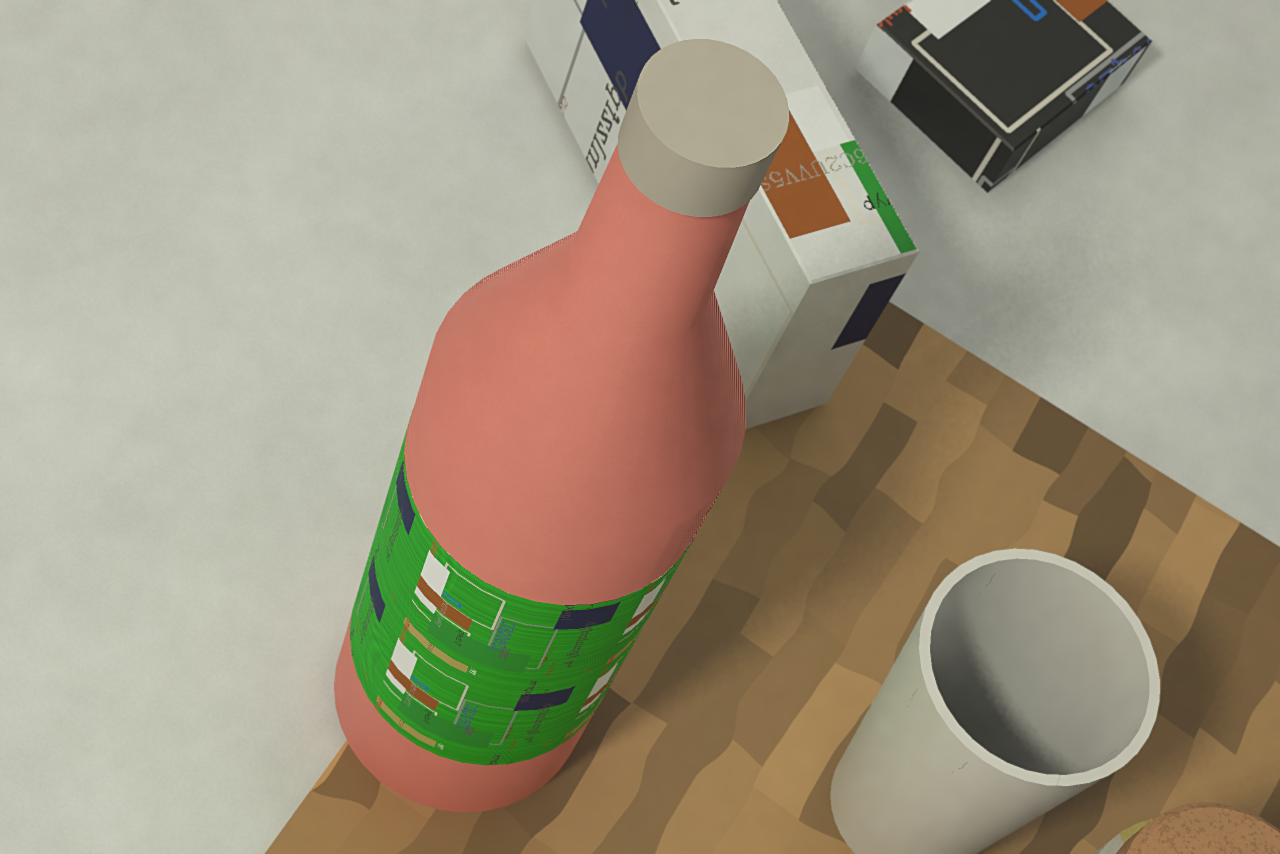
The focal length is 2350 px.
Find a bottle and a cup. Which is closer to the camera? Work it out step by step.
Bottle: pixel (561, 455), depth: about 51.3 cm
Cup: pixel (1014, 692), depth: about 68.8 cm
Compare the depths: 51.3 < 68.8
Answer: bottle
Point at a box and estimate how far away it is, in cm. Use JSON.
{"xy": [999, 73], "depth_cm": 83.5}
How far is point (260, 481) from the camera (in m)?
0.72
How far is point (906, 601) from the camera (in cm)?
75.4
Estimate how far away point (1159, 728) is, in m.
0.75
